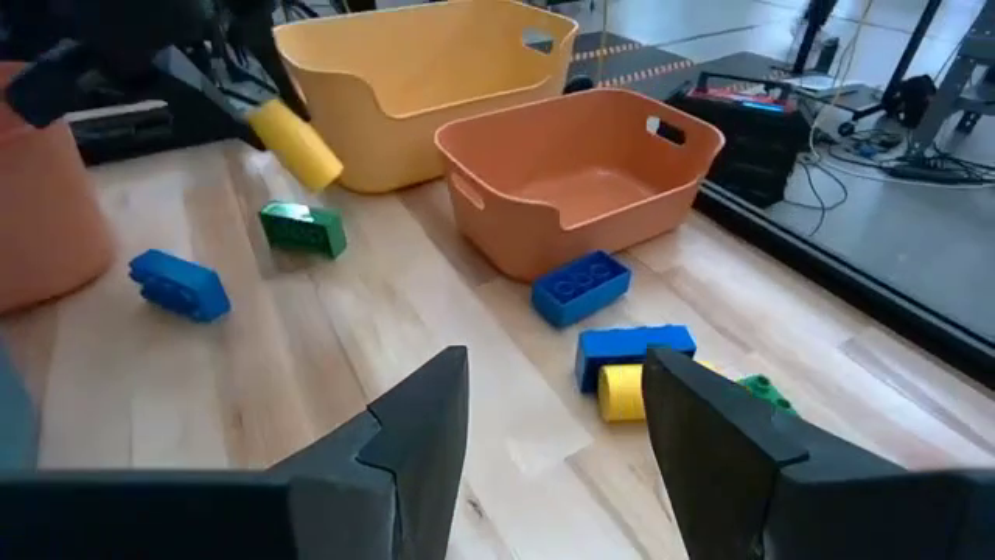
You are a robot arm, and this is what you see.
To be placed on the orange bin seen at (571, 185), does the blue block seen at (181, 285) have to go down or up in the frame? -> up
To bring the orange bin seen at (571, 185) to the green block seen at (302, 227), is the motion to the right or to the left in the image? -> left
Compared to the orange bin seen at (571, 185), does the blue block seen at (181, 285) lie to the left or the right in this wrist-camera image? -> left
Which way, closer to the camera or farther from it, must the orange bin seen at (571, 185) be carried to arrive at the blue block seen at (181, 285)? -> closer
Does a forward translation of 10 centimetres carry the gripper's fingertips past the point level with the green block seen at (302, 227)? -> No
